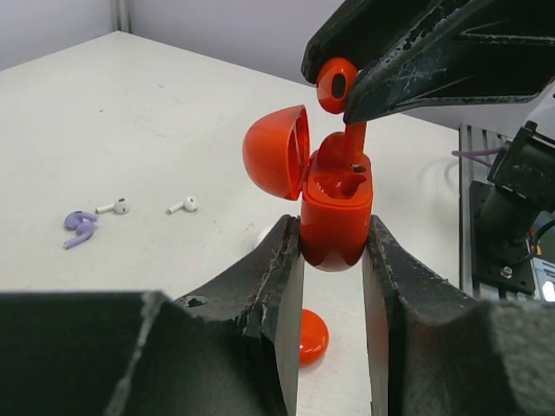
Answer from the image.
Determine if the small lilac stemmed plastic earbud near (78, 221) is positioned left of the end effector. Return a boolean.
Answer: True
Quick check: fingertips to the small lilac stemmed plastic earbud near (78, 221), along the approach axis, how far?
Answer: 13.4 cm.
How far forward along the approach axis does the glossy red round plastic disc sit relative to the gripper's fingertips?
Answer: 3.9 cm.
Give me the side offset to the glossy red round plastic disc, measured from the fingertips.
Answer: Left 1.7 cm.
